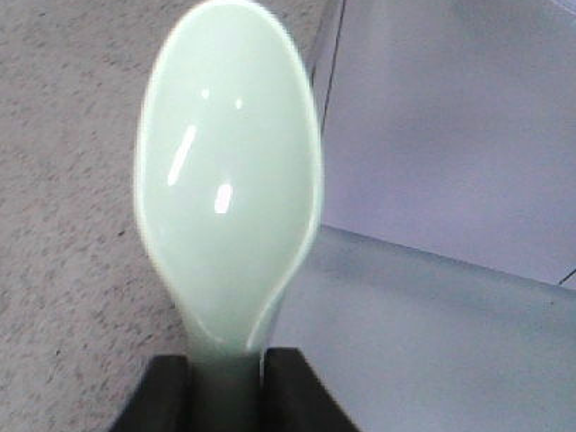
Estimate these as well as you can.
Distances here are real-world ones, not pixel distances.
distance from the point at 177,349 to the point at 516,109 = 25.5 inches
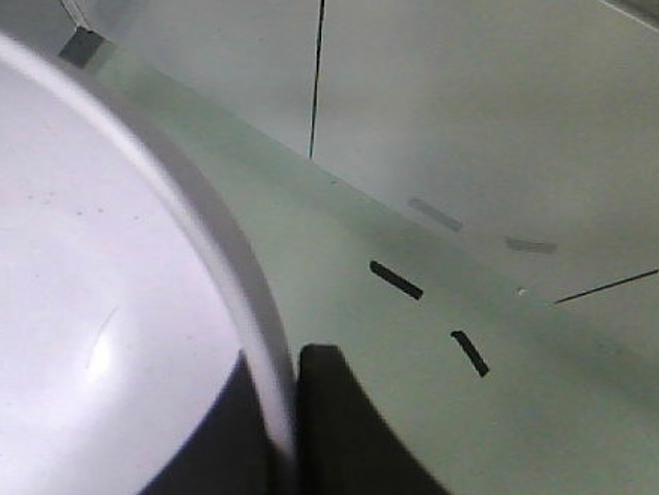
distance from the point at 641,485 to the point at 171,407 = 46.5 inches
